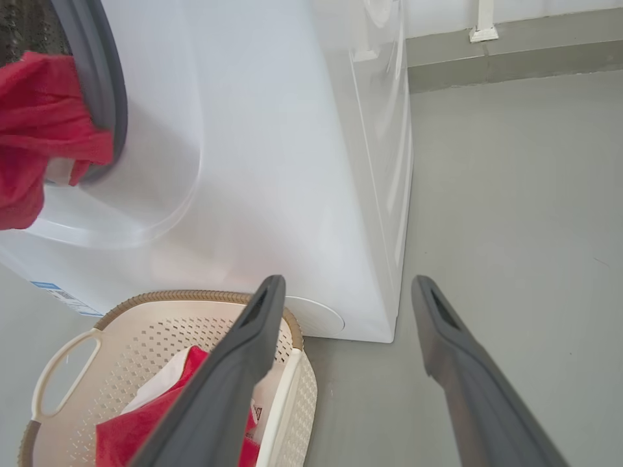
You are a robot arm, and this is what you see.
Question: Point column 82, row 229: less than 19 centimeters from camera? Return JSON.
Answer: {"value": false}

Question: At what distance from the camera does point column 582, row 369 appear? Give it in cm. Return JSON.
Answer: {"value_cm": 34.3}

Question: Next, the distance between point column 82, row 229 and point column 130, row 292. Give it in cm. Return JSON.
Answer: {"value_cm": 11.9}

